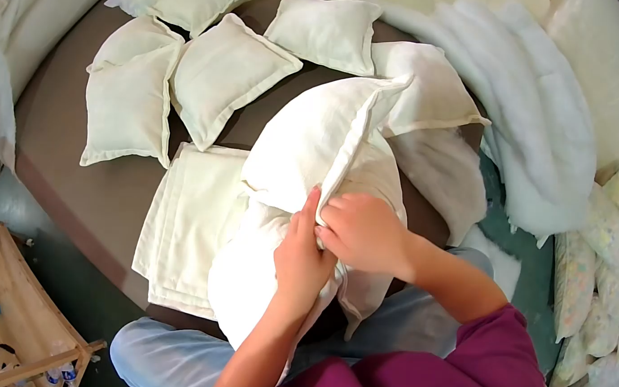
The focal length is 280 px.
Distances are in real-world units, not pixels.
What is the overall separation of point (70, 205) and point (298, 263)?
72.6cm

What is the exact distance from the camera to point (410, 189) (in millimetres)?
667

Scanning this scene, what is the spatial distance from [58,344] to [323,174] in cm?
117.3

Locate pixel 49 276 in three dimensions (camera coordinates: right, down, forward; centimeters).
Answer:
(-125.9, 36.7, 84.4)

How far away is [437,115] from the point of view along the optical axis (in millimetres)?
626

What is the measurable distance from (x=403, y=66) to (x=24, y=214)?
5.894 feet

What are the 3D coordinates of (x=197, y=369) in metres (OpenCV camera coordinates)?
(-0.209, 0.339, 0.421)

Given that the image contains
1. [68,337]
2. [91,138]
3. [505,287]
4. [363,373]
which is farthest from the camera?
[505,287]

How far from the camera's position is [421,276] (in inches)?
11.43

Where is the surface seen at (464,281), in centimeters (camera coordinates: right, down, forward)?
(19.6, 10.0, 28.9)

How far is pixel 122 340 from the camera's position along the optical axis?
41.6cm

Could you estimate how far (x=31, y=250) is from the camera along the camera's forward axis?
0.840 meters

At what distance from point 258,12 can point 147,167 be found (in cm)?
65.7

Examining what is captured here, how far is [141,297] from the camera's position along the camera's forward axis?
1.877ft

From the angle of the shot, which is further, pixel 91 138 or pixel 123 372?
pixel 91 138

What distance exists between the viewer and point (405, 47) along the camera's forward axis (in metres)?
0.623

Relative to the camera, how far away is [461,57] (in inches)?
28.81

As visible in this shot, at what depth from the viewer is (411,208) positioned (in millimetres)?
668

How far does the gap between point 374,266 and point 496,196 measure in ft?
3.800

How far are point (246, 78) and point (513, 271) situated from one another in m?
1.319

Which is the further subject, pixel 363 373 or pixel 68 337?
pixel 68 337

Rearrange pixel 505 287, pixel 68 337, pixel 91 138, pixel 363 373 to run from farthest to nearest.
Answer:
1. pixel 505 287
2. pixel 68 337
3. pixel 91 138
4. pixel 363 373
